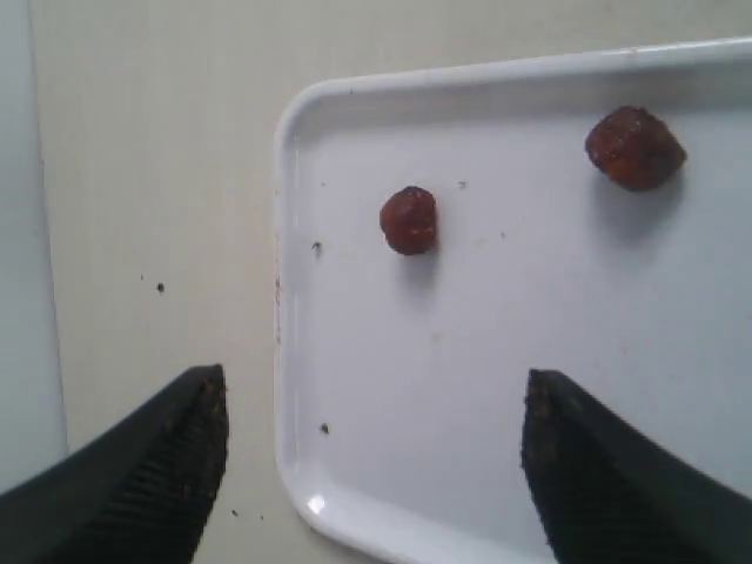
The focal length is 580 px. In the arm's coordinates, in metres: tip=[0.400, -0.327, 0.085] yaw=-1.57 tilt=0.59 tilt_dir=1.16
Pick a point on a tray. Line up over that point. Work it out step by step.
Tray: pixel (593, 281)
Going straight down, the gripper lands at: (530, 313)
Gap right in the picture ≈ 0.020 m
Gap up in the picture ≈ 0.013 m
Picture right, in the arm's axes = (cos(yaw), sin(yaw)) = (cos(-1.57), sin(-1.57)) = (0.001, -1.000)
Picture up, in the arm's axes = (-sin(yaw), cos(yaw)) = (1.000, 0.001)
Move = gap right * picture right + gap up * picture up = 0.020 * (0.001, -1.000) + 0.013 * (1.000, 0.001) = (0.013, -0.020) m
Goal = tip + move = (0.400, -0.327) + (0.013, -0.020) = (0.413, -0.347) m
Distance to move = sqrt(0.013^2 + (-0.020)^2) = 0.024 m
Already lined up (within 0.02 m)? 0.024 >= 0.02, so no
